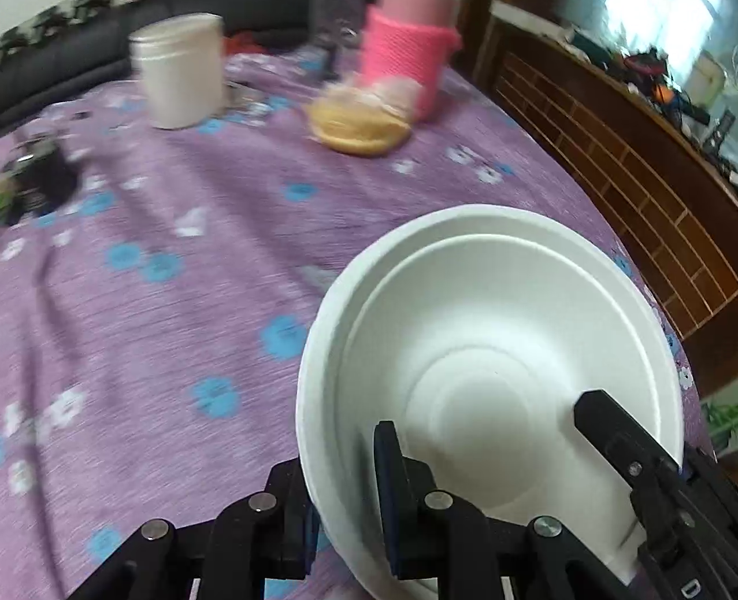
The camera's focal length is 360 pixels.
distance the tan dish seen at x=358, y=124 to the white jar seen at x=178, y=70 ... 171 mm.
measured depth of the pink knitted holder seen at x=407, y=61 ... 263 mm.
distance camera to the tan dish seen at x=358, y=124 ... 261 mm.
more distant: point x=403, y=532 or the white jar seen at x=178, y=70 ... The white jar seen at x=178, y=70.
